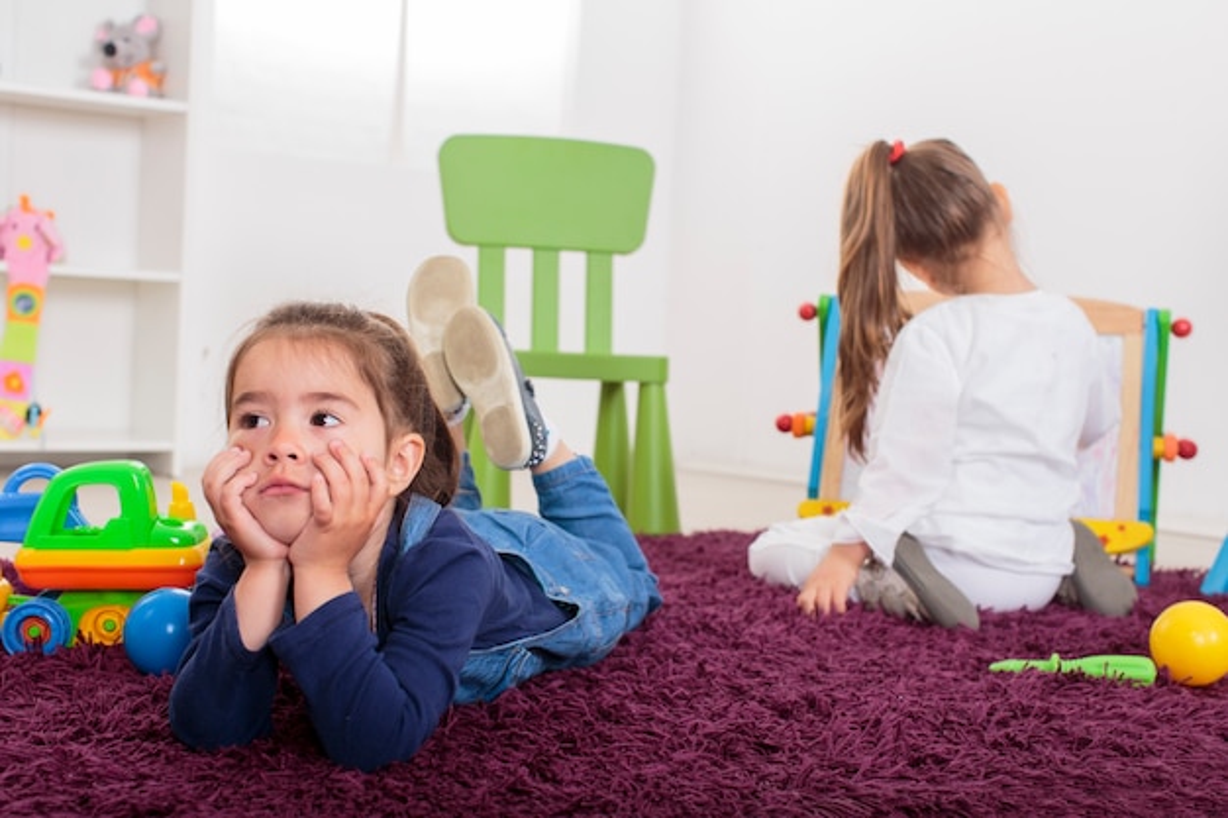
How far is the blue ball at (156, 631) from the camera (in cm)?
110.3
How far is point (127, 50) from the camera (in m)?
2.93
